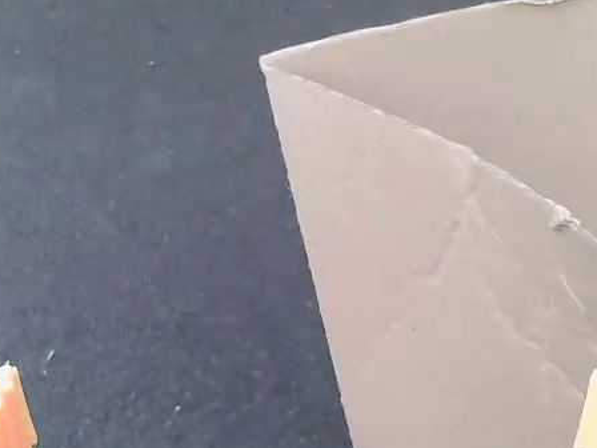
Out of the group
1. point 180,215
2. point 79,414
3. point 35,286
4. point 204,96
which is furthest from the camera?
point 204,96

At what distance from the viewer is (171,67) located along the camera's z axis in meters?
0.352

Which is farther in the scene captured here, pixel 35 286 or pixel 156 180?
pixel 156 180

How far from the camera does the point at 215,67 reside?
1.165 ft

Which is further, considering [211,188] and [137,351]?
[211,188]

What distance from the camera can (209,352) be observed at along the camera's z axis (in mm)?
291

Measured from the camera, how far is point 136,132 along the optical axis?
33.2 cm

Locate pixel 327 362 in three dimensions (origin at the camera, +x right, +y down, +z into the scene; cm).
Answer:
(1.2, 5.6, 29.7)

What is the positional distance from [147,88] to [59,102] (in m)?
0.044

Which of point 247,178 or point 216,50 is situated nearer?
point 247,178

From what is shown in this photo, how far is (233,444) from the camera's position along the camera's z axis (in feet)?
0.905

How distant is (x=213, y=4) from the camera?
37.4cm

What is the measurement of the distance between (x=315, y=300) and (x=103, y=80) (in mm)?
149

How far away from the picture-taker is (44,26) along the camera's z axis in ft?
1.162

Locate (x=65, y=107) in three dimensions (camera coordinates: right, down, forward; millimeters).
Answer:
(-111, -57, 333)

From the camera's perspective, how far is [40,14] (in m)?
0.358

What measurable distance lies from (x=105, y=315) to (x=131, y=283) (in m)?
0.018

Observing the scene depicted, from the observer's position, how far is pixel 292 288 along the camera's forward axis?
1.014 feet

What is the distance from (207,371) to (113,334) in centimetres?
4.1

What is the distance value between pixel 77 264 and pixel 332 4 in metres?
0.196

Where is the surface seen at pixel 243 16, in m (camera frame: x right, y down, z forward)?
(-0.029, -0.110, 0.373)

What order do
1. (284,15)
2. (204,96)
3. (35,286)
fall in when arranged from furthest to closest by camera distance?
(284,15), (204,96), (35,286)

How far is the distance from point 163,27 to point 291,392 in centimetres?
19.7
